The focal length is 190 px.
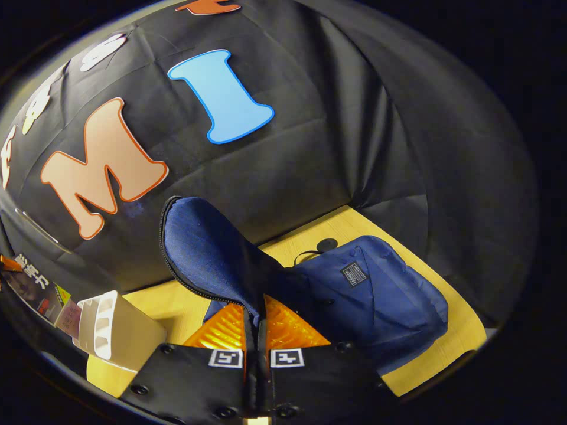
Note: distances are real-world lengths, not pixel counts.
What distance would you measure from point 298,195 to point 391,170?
0.989ft

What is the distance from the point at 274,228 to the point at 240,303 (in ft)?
1.319

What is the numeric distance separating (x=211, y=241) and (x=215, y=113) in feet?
1.118

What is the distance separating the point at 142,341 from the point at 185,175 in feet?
1.474

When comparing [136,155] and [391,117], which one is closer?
[136,155]

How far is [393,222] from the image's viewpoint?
0.498 m

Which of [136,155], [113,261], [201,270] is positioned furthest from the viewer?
[113,261]

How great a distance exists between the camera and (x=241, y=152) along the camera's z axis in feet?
1.240

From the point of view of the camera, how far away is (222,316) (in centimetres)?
9.7

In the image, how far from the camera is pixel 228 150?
367mm

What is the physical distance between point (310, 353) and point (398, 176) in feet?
1.904

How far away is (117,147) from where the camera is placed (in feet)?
0.901

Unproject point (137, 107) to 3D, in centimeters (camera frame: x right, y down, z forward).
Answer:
(-30.5, -27.2, 25.7)

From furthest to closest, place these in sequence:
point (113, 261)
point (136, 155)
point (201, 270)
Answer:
point (113, 261) > point (136, 155) > point (201, 270)

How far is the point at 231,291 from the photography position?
0.105 meters

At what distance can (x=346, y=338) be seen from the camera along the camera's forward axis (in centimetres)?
18.8

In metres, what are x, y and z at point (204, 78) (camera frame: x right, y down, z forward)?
(-0.154, -0.333, 0.283)

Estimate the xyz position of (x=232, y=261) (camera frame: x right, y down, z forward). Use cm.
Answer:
(-3.5, 3.9, 12.2)

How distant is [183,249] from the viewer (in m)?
0.108

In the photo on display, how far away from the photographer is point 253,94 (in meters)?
0.328

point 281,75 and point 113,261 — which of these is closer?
point 281,75

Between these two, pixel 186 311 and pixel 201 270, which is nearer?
pixel 201 270

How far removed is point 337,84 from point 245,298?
52.9 centimetres
